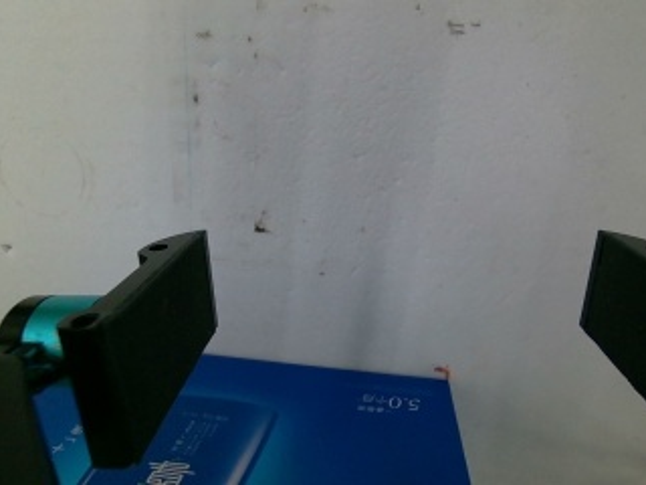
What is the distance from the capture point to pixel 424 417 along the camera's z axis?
220 mm

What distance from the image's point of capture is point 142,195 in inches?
9.99

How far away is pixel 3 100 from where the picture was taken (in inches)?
9.95

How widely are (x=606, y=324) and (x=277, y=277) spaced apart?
0.180 m

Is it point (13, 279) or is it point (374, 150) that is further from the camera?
point (13, 279)

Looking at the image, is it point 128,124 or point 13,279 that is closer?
point 128,124

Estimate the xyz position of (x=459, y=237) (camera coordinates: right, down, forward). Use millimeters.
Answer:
(74, -3, 232)

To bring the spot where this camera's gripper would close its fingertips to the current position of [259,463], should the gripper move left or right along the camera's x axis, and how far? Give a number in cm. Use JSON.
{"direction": "left", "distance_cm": 4.6}

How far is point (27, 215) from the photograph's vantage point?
0.879 ft

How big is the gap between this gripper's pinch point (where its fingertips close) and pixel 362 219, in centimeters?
12.7

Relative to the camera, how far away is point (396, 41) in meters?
0.214

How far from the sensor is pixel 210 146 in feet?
0.790

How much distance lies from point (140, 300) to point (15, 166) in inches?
9.47

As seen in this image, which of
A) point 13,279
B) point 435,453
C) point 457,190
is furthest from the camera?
point 13,279

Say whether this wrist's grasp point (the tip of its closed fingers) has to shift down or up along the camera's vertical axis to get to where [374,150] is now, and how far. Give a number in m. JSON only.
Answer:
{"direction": "up", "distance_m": 0.056}

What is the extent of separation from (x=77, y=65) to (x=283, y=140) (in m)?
0.116

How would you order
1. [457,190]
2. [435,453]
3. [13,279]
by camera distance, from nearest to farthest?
[435,453]
[457,190]
[13,279]

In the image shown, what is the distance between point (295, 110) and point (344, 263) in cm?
8.6

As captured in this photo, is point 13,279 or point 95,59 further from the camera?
point 13,279

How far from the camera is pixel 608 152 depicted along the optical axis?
0.692 feet

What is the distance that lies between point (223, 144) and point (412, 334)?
149 mm

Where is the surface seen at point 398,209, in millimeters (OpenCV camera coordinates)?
(41, -18, 234)

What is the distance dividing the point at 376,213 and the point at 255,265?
75 mm

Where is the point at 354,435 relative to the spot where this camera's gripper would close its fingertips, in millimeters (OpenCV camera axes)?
(-4, 84, 94)

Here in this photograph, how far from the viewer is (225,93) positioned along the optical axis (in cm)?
23.3

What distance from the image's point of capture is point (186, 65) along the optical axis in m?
0.233

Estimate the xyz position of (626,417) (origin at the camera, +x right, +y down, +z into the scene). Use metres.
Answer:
(0.180, 0.104, 0.243)
